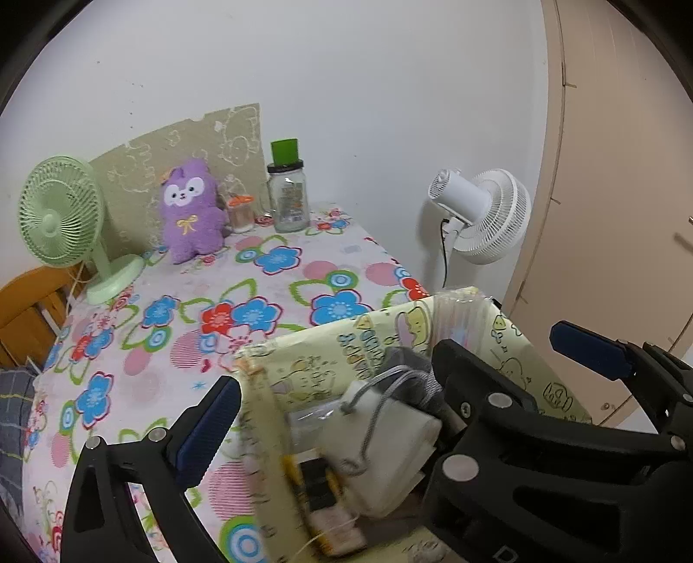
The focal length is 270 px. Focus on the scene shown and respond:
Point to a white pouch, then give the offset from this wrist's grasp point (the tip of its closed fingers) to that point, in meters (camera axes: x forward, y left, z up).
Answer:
(390,438), offset (0.008, -0.024, -0.043)

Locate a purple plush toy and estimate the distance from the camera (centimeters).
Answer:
(189, 213), 42.5 centimeters

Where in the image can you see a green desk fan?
(59, 213)

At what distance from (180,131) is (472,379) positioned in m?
0.657

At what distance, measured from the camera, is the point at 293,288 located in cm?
37.2

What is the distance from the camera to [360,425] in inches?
6.14

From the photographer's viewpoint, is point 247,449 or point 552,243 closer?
point 247,449

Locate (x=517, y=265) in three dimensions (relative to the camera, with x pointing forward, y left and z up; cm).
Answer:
(107.7, -80.0, 17.9)

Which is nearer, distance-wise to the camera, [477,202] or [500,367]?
[500,367]

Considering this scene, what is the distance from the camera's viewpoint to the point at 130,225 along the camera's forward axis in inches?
18.33

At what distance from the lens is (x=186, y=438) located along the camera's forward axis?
66mm

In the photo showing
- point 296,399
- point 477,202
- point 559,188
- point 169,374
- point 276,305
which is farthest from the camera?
point 559,188

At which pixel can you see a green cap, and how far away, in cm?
(285, 152), 42.2 cm

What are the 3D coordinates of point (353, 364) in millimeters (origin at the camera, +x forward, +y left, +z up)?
(197, -3, -46)

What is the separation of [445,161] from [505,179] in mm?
210

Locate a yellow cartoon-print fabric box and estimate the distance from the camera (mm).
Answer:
(328, 343), 177 mm

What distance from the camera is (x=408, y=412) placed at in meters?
0.146

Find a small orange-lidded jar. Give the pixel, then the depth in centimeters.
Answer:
(239, 213), 50.3 centimeters

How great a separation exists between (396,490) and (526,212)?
0.657m

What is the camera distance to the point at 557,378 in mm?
130

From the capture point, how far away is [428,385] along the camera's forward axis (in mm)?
158

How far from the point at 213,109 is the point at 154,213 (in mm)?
276

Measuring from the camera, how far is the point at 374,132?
57.7cm
